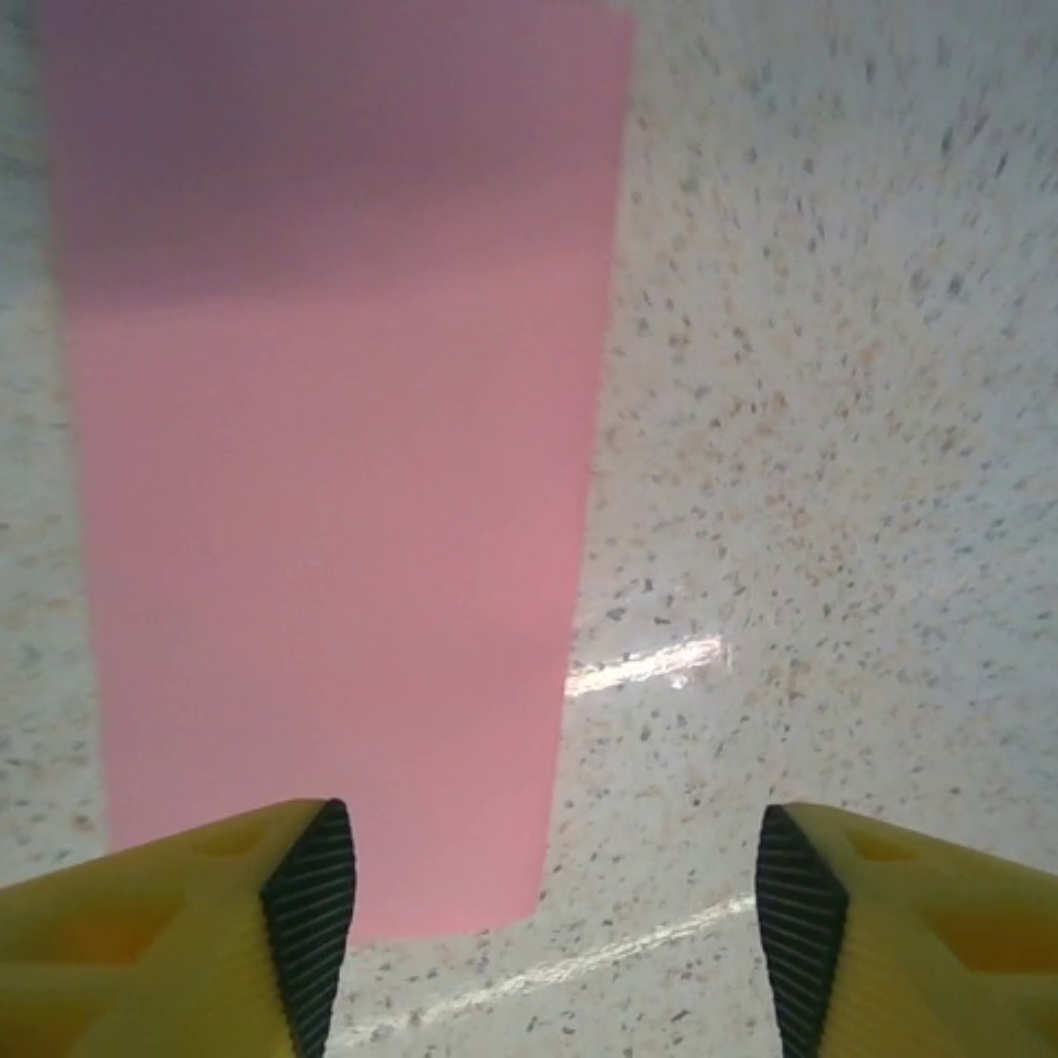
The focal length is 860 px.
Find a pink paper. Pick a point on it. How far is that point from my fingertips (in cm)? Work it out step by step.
Where the fingertips would meet: pixel (553, 843), depth ≈ 9.3 cm
Pink paper: pixel (338, 210), depth ≈ 16.0 cm
Forward = object depth - fingertip depth = 16.0 - 9.3 = 6.7 cm
Right of the fingertips ≈ -3.9 cm
Down from the fingertips ≈ -9.4 cm
Straight-line distance = √(forward² + right² + down²) = √(6.7² + (-3.9)² + (-9.4)²) = 12.2 cm
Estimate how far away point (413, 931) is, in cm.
21.3
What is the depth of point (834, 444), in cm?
20.4
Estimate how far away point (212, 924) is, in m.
0.06
